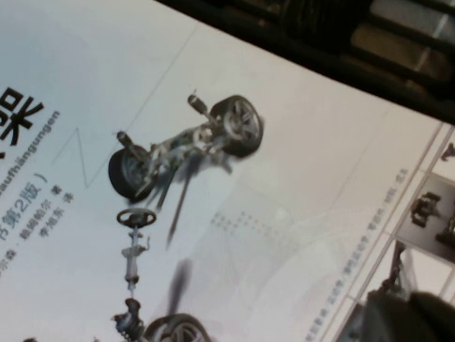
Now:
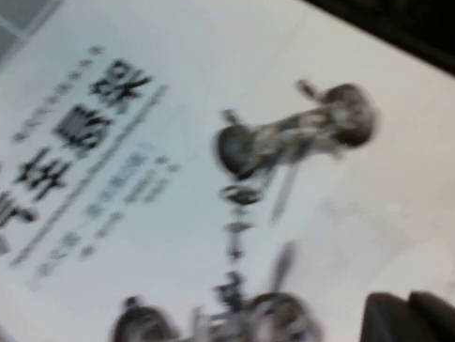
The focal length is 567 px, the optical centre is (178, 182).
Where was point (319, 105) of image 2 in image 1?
[209, 119]
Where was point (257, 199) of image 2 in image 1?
[152, 220]
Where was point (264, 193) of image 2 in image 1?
[158, 213]
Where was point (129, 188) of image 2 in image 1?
[24, 222]
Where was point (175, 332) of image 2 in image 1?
out of view
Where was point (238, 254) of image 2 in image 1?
[136, 279]
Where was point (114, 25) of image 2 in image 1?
[3, 56]
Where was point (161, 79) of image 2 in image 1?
[53, 106]
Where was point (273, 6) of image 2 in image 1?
[158, 23]
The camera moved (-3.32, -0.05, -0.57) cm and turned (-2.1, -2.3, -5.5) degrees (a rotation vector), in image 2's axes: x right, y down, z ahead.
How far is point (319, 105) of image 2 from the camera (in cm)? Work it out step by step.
Match in image 1: (209, 119)
Lens distortion: small
Without the rotation = (209, 119) rotated by (2.1, 2.3, 5.5) degrees = (239, 102)
Shift in x = 239 − 319 = -80 px
Pixels from centre = 239 − 178 = 61 px
Depth = (focal length × move right − pixels from centre × move ahead) ÷ shift = (567 × (-3.32) − 61 × (-0.57)) ÷ (-80) = (-1882.44 − (-34.77)) ÷ (-80) = -1847.67 ÷ (-80) = 23.1 cm
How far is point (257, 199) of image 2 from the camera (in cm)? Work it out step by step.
Match in image 1: (152, 220)
Lens distortion: small
Without the rotation = (152, 220) rotated by (2.1, 2.3, 5.5) degrees = (172, 198)
Shift in x = 172 − 257 = -85 px
Pixels from centre = 172 − 178 = -6 px
Depth = (focal length × move right − pixels from centre × move ahead) ÷ shift = (567 × (-3.32) − (-6) × (-0.57)) ÷ (-85) = (-1882.44 − 3.42) ÷ (-85) = -1885.86 ÷ (-85) = 22.2 cm
